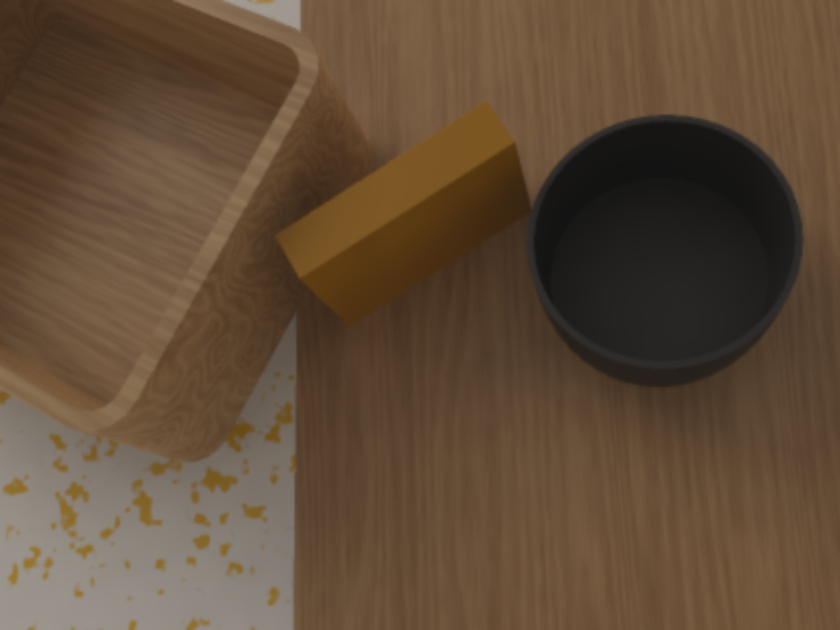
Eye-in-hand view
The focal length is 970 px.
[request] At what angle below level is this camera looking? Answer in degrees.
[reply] 70
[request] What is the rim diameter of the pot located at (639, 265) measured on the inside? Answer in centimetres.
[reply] 10.0
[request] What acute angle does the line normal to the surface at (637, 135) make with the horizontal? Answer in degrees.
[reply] 1
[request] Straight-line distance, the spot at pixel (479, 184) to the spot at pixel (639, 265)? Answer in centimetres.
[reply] 8.4
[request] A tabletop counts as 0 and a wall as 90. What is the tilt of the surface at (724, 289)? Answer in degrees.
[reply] 0
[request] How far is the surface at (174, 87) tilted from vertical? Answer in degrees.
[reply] 90
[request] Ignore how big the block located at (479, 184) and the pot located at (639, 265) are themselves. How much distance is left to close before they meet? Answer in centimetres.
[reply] 1.4
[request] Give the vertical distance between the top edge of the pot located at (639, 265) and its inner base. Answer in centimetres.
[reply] 4.9
